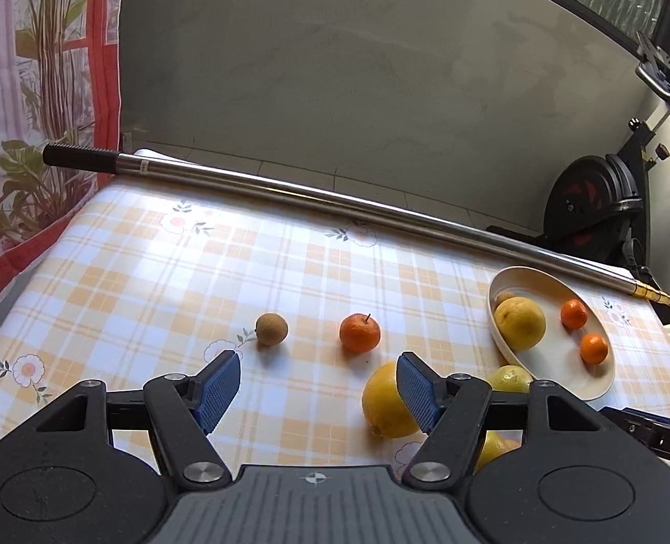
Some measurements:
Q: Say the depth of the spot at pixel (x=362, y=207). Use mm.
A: roughly 466 mm
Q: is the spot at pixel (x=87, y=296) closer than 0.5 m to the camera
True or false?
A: true
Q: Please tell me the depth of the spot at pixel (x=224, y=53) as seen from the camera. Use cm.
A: roughly 118.3 cm
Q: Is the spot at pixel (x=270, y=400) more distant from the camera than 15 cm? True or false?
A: true
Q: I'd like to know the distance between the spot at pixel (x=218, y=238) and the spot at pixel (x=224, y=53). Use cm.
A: roughly 112.3 cm
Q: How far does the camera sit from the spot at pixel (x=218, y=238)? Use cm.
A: roughly 39.4 cm
